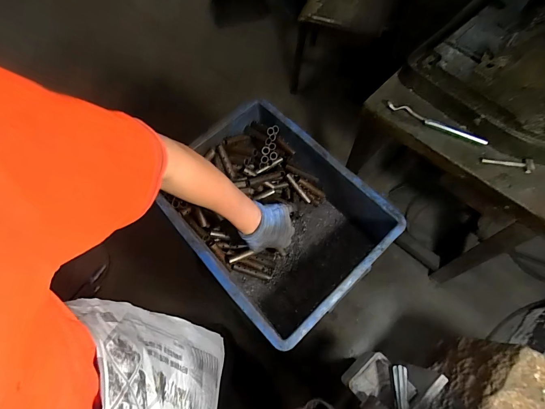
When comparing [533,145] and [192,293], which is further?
[192,293]

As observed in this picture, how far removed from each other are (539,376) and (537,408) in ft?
0.17

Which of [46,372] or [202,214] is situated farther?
[202,214]

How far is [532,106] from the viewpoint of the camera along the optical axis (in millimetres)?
714

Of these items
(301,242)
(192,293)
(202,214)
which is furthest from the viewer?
(192,293)

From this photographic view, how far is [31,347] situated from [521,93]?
94.0cm

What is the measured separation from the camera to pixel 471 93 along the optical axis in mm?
756

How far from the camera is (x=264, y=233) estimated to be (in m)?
0.55

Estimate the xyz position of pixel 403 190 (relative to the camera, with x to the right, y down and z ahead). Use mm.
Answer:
(564, -60, 1386)

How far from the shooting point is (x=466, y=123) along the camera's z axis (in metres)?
0.77

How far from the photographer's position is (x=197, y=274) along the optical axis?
1.15 meters

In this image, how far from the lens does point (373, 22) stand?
1336mm

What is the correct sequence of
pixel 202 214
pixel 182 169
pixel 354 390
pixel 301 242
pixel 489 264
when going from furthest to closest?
1. pixel 489 264
2. pixel 301 242
3. pixel 202 214
4. pixel 354 390
5. pixel 182 169

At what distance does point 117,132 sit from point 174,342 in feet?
0.97

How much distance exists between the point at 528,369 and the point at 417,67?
674 millimetres

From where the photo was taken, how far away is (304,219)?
714 mm

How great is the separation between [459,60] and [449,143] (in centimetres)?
19.7

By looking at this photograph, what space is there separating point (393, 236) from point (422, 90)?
0.47m

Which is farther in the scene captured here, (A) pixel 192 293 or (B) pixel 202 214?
(A) pixel 192 293

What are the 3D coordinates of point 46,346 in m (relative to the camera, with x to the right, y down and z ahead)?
(-0.145, 0.091, 0.206)

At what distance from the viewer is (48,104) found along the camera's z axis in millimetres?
209

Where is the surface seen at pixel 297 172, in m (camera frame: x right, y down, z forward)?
(0.054, -0.070, 0.707)

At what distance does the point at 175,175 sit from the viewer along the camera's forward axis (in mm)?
368
